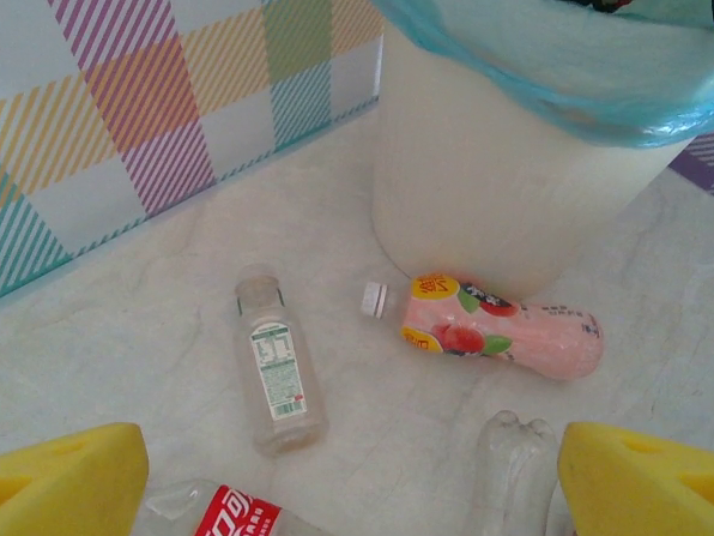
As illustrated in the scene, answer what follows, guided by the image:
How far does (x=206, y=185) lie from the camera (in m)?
0.547

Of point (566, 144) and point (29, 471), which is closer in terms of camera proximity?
point (29, 471)

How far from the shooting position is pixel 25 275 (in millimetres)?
459

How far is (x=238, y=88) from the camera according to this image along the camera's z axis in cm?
48.8

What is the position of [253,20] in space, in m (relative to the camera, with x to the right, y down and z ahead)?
(-0.099, -0.236, 0.447)

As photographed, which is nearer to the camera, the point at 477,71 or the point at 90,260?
the point at 477,71

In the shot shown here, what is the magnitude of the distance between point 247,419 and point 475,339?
203 millimetres

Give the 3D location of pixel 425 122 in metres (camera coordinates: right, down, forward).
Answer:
(0.047, -0.099, 0.321)

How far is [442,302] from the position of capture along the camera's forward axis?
0.396 metres

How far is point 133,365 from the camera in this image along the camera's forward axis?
411 millimetres

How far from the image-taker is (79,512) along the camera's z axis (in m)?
0.071

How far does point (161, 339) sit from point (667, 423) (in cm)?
46.3

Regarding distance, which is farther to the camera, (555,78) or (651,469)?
(555,78)

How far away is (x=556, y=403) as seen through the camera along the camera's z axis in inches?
16.60

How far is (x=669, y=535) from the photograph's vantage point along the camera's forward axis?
64mm

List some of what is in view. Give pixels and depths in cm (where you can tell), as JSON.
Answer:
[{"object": "bin", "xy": [488, 185], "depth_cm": 32.4}, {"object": "clear bottle", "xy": [277, 371]}, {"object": "bench", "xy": [152, 329], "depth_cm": 43.0}, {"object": "pink bottle", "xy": [506, 337], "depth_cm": 39.5}]

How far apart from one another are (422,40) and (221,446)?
1.090 ft

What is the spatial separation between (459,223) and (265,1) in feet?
0.929
